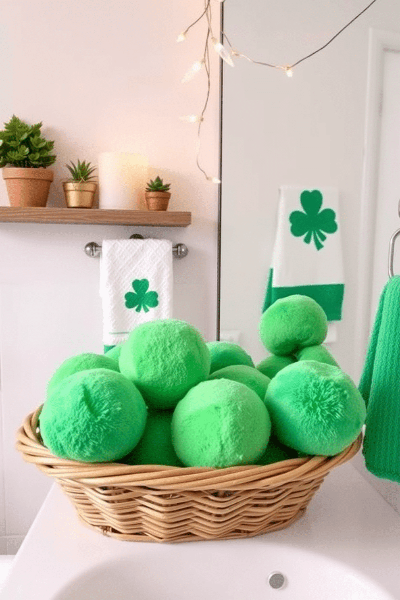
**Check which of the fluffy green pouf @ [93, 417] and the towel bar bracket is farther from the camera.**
I think the towel bar bracket.

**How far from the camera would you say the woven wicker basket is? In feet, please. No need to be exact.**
Roughly 3 ft from the viewpoint.

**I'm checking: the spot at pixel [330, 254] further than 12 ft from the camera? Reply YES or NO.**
NO.

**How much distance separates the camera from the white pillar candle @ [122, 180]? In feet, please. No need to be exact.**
Roughly 5 ft from the viewpoint.

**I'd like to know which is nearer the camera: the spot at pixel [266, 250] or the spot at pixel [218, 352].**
The spot at pixel [218, 352] is closer.

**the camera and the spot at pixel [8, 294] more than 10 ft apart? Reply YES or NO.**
NO.

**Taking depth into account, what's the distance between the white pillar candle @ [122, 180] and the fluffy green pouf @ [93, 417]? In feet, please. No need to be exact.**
That's roughly 2 ft.

